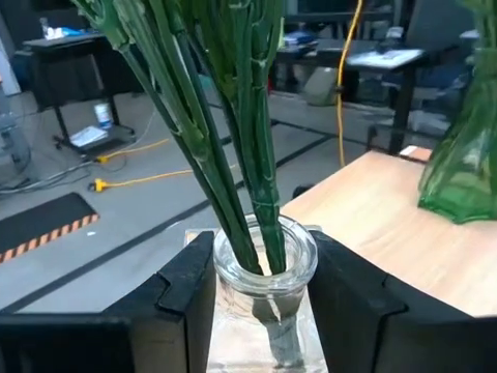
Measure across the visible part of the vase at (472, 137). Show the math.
True size: about 13.2 cm
Opposite edges: (457, 223), (488, 49)
Size in pixels = sqrt((488 - 457)^2 + (223 - 49)^2) = 177 px
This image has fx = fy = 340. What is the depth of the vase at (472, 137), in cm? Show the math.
Distance = focal length * true size / size in pixels = 340 * 13.2 / 177 = 25.4 cm
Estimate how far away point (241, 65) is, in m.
0.074
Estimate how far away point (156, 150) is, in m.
3.512
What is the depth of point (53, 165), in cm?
354.5
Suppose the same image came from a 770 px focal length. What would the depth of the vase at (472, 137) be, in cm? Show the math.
Distance = focal length * true size / size in pixels = 770 * 13.2 / 177 = 57.4 cm
